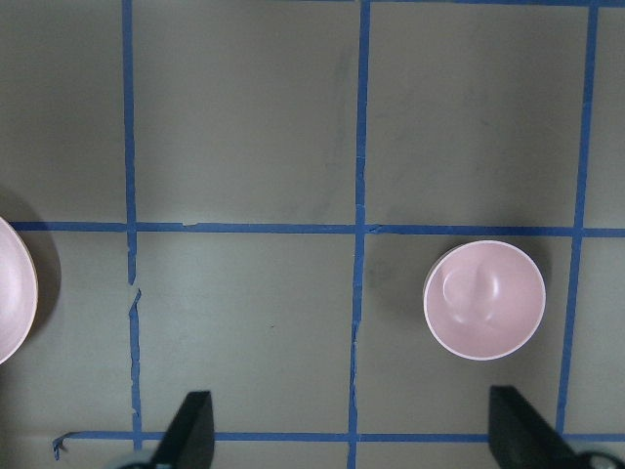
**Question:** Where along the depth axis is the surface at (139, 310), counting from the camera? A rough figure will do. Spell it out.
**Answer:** Forty-nine centimetres

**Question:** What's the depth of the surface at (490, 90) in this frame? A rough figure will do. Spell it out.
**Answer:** Forty-seven centimetres

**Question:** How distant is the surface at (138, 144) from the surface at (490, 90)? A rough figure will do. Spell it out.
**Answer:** Thirty-seven centimetres

